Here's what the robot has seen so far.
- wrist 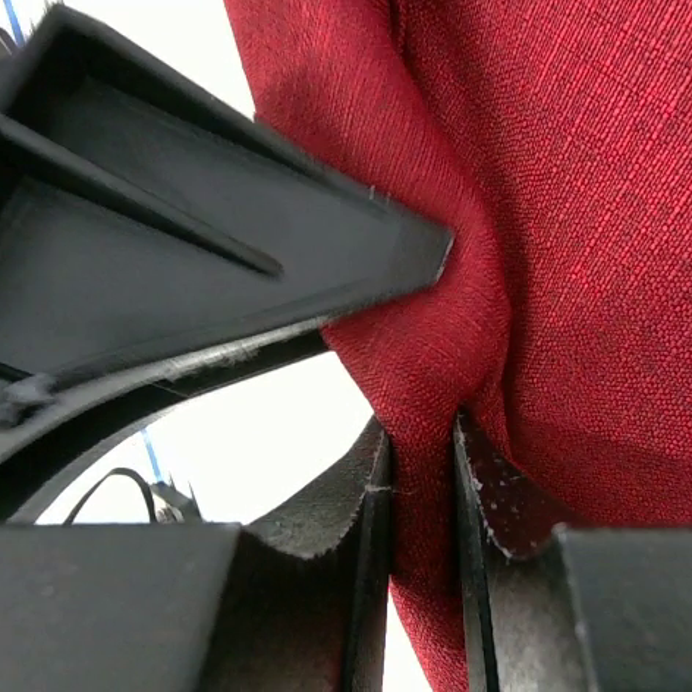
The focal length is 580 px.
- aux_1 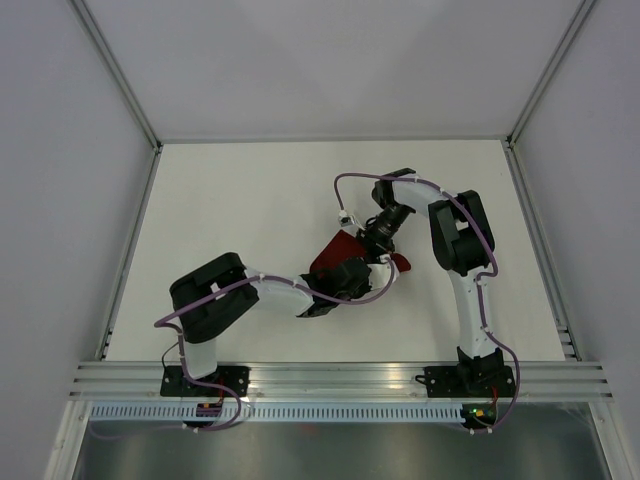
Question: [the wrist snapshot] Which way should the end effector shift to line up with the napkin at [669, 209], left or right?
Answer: right

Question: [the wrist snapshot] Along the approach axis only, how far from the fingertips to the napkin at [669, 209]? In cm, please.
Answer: ~0.5 centimetres

